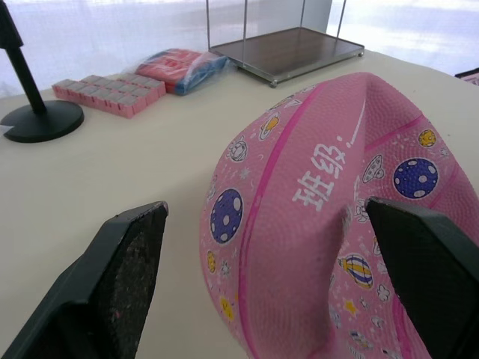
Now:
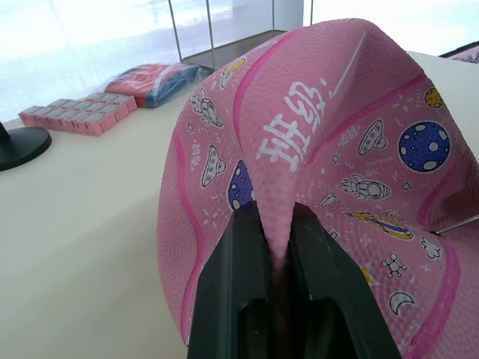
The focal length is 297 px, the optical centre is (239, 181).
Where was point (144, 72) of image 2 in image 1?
[173, 57]
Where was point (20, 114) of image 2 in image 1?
[53, 86]
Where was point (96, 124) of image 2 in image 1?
[128, 107]
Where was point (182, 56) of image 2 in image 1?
[211, 44]
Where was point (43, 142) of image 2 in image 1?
[76, 118]
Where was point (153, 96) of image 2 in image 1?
[183, 85]
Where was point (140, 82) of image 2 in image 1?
[170, 68]
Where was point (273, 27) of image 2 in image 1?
[301, 24]
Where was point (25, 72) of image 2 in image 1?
[61, 44]
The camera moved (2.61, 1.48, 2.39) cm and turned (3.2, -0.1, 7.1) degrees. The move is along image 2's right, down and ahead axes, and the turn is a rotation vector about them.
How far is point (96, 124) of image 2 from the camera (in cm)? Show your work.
In image 1: (128, 107)
Lens distortion: small
Without the rotation = (128, 107) rotated by (-3.2, 0.1, -7.1) degrees = (123, 138)
Disparity in x = 123 − 96 = 27 px
Pixels from centre = 123 − 239 = -116 px
Depth = (focal length × move right − pixels from centre × move ahead) / disparity = (297 × 2.61 − (-116) × 2.39) / 27 = (775.17 − (-277.24)) / 27 = 1052.41 / 27 = 39.0 cm
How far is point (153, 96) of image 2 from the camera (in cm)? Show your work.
In image 1: (183, 85)
Lens distortion: small
Without the rotation = (183, 85) rotated by (-3.2, 0.1, -7.1) degrees = (174, 110)
Disparity in x = 174 − 153 = 21 px
Pixels from centre = 174 − 239 = -65 px
Depth = (focal length × move right − pixels from centre × move ahead) / disparity = (297 × 2.61 − (-65) × 2.39) / 21 = (775.17 − (-155.35)) / 21 = 930.52 / 21 = 44.3 cm
